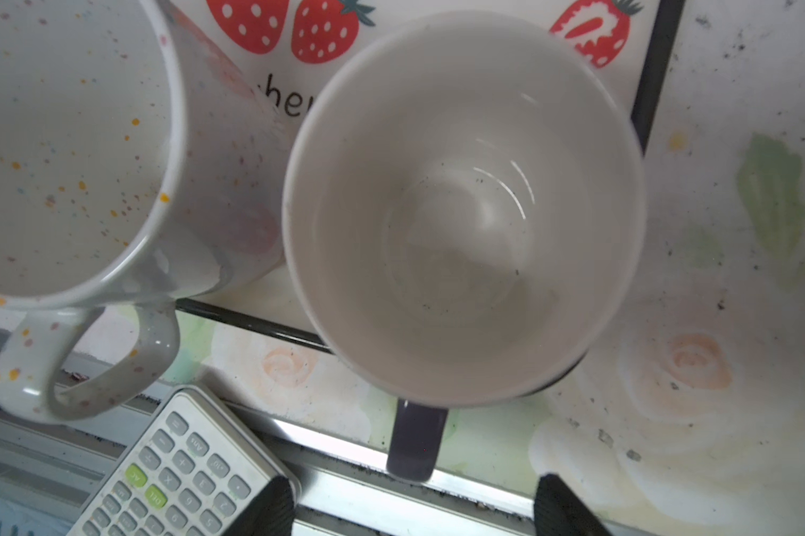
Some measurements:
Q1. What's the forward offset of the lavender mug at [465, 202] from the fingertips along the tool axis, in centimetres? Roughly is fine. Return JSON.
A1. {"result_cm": 10}

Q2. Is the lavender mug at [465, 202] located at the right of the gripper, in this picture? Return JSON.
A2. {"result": true}

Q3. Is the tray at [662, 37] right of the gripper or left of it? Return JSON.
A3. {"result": "right"}

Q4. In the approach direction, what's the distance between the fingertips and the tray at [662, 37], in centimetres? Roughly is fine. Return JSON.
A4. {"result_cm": 11}

